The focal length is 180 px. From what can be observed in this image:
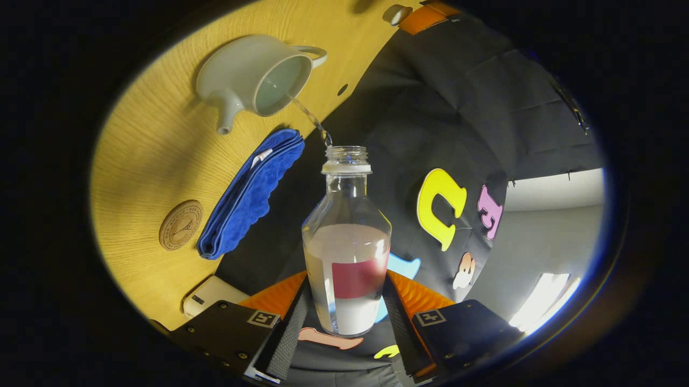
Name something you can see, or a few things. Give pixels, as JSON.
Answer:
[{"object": "teapot lid", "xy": [397, 13]}, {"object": "coaster", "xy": [181, 224]}, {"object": "clear water bottle", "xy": [347, 242]}]

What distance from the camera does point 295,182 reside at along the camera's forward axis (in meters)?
0.403

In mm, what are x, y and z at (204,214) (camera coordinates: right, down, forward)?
(-186, 24, 170)

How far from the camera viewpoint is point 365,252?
7.9 centimetres

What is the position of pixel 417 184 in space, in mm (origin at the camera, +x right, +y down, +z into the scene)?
(227, -48, 503)

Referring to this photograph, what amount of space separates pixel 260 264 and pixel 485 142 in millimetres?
1163

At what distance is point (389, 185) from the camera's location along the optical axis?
0.473m

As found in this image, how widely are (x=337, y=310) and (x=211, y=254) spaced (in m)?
0.211

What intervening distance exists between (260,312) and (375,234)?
0.073 metres

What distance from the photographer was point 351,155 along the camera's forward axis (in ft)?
0.271

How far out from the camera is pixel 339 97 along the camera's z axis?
40.4cm

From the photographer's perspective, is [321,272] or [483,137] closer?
[321,272]

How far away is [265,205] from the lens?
28.5cm

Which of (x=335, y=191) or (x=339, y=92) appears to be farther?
(x=339, y=92)

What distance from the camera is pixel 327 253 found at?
78mm

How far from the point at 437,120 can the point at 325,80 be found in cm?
58.6

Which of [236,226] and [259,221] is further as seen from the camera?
[259,221]

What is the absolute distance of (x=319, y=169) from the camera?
425 millimetres
